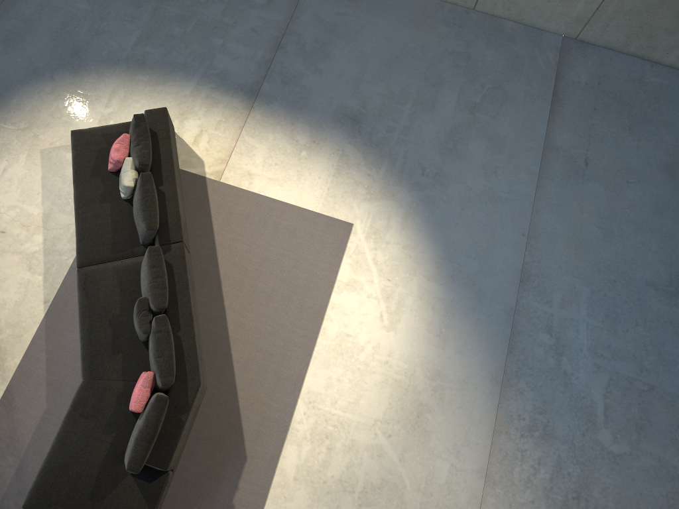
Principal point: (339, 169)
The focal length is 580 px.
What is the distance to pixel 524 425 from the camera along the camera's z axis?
5.68 m

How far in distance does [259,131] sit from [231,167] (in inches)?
21.8

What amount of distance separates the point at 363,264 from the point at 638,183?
3.46m

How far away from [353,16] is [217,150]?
256cm

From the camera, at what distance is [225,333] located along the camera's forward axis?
19.1 ft

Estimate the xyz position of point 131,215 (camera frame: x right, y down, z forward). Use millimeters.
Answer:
(-2089, 458, 5848)

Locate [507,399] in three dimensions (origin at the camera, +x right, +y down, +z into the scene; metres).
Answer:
(1.67, 2.29, 5.77)

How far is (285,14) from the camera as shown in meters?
7.55

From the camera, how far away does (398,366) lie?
582cm

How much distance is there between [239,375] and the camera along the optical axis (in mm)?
5670

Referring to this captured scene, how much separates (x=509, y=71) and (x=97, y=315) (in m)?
5.52

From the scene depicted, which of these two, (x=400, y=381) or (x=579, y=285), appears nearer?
(x=400, y=381)

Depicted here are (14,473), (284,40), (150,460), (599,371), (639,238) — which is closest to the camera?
(150,460)

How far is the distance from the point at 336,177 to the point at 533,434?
10.8 ft

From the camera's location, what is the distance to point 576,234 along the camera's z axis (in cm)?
656

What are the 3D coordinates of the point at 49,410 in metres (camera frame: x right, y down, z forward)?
(-2.70, 2.25, 5.42)

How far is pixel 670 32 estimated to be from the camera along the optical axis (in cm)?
716

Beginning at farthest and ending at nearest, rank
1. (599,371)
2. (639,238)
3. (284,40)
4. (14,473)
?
(284,40), (639,238), (599,371), (14,473)

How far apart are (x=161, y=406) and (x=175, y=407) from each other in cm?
21

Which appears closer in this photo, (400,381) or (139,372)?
(139,372)

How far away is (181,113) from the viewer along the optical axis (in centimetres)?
684

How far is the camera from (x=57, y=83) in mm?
6878

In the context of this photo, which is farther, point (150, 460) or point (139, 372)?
point (139, 372)
